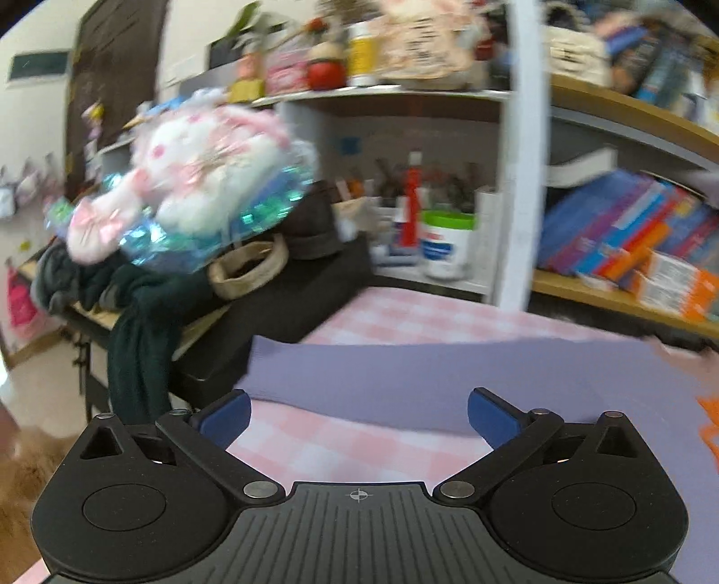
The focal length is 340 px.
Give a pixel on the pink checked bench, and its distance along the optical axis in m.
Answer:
(382, 440), 0.213 m

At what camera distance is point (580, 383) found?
0.262 metres

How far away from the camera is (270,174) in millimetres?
342

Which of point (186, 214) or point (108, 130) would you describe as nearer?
point (186, 214)

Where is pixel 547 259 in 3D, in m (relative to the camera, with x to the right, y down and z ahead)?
(0.290, -0.078, 0.458)

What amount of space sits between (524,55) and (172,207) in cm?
45.4

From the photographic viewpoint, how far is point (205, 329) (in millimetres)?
304

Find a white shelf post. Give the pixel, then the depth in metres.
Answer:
(526, 180), 0.360 metres

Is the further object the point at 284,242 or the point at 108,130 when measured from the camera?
the point at 108,130

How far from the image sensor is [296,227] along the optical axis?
0.386 m

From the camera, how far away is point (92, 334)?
1.093 feet

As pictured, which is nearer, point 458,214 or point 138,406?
point 138,406

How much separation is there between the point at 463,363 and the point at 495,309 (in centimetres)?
15.9

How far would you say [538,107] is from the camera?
0.317 meters

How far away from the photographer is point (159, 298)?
0.818ft

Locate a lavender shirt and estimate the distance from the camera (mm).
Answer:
(450,378), 279 mm

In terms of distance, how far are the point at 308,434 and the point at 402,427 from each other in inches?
2.57

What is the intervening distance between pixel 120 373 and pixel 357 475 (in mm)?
242

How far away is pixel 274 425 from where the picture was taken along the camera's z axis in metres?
0.219

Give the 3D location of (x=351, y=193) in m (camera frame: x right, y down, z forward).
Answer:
(-0.017, -0.237, 0.660)
